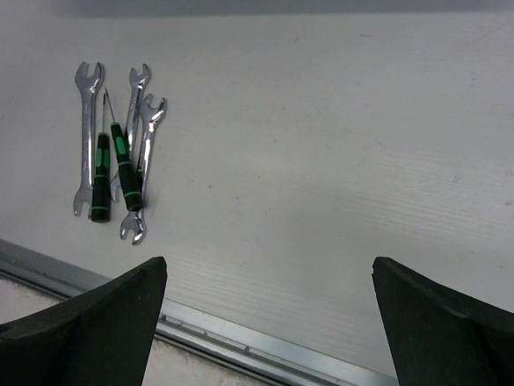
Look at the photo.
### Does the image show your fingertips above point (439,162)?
No.

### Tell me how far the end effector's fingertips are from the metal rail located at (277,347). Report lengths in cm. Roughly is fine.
17cm.

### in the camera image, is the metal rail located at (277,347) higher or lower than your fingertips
Lower.

